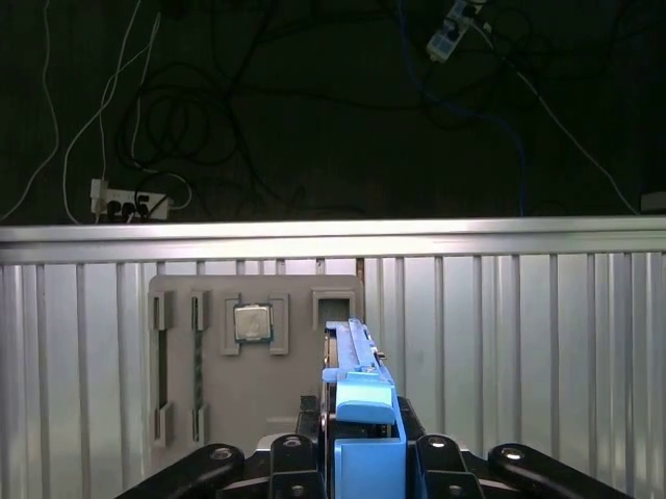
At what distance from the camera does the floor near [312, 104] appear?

roughly 124.5 cm

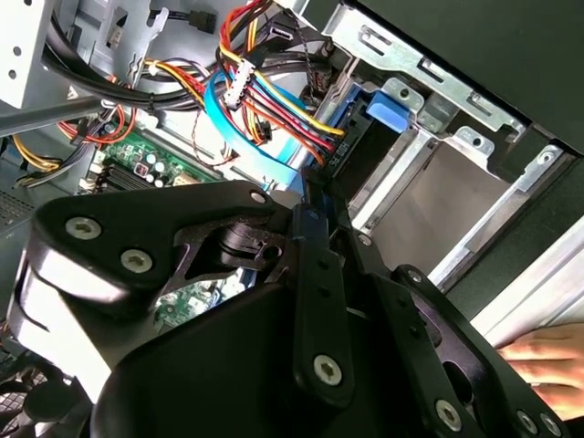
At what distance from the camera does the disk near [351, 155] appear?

roughly 15.7 cm

